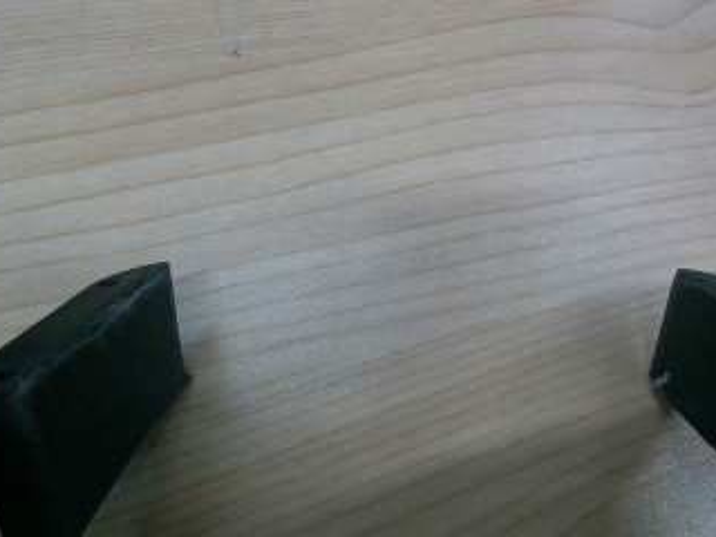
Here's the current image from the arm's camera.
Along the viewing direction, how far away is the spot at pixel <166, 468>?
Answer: approx. 11.1 centimeters
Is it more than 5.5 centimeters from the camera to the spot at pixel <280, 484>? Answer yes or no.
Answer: yes
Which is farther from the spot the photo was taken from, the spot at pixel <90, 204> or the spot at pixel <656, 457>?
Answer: the spot at pixel <90, 204>
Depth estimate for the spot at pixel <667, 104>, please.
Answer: approx. 15.7 centimeters
